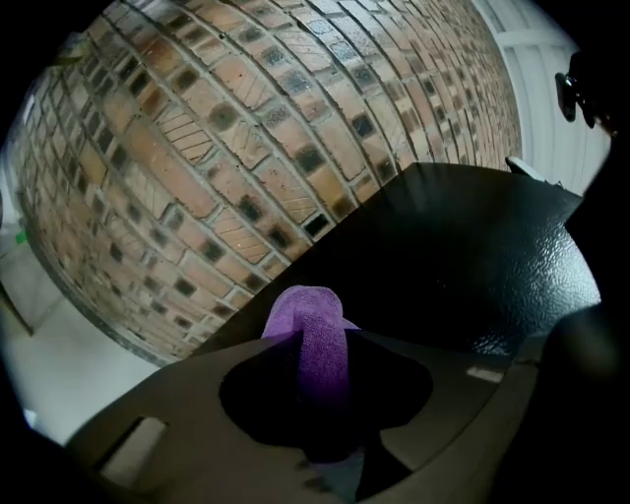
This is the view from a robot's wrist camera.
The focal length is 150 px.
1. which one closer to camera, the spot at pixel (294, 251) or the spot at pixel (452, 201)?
The spot at pixel (452, 201).
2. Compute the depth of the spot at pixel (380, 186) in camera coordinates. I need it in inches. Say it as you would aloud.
Eleven inches.
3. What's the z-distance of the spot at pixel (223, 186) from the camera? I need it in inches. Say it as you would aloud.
Eight inches.
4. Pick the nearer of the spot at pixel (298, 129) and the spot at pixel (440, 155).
The spot at pixel (298, 129).
